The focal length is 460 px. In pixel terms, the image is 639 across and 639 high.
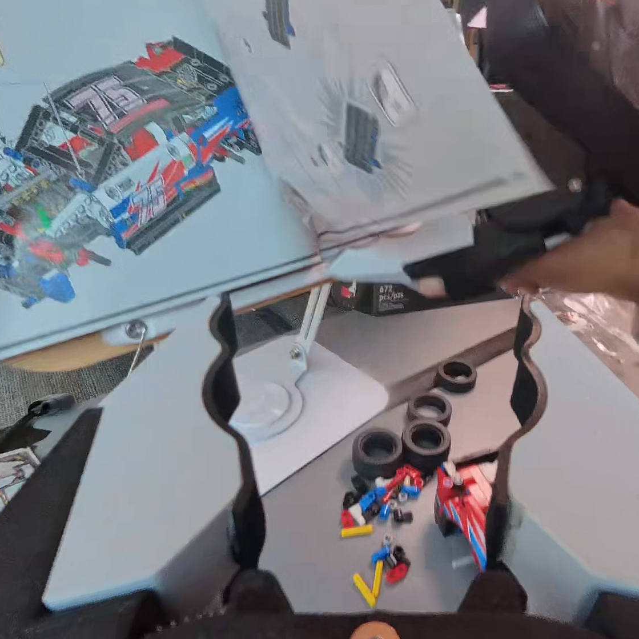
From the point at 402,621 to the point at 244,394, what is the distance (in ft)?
1.37

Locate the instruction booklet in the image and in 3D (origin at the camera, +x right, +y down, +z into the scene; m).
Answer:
(67,145), at (-0.128, -0.091, 0.268)

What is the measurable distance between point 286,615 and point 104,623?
2.3 centimetres

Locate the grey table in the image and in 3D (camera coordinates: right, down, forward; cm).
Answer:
(483, 418), at (16.7, 9.9, 43.0)

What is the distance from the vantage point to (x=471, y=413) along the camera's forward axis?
437mm

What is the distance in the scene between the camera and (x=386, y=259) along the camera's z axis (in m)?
0.25

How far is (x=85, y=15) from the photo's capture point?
270 millimetres

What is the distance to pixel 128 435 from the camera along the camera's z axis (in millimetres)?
86

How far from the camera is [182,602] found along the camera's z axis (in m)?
0.07

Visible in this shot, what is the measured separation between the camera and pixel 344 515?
347 millimetres

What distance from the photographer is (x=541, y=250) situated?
20.3 centimetres

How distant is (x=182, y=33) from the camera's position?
29.0cm

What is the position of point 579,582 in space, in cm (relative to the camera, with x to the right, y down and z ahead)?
(3.5, 3.5, 5.6)

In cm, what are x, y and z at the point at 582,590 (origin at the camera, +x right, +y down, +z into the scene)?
(3.6, 3.6, 5.6)
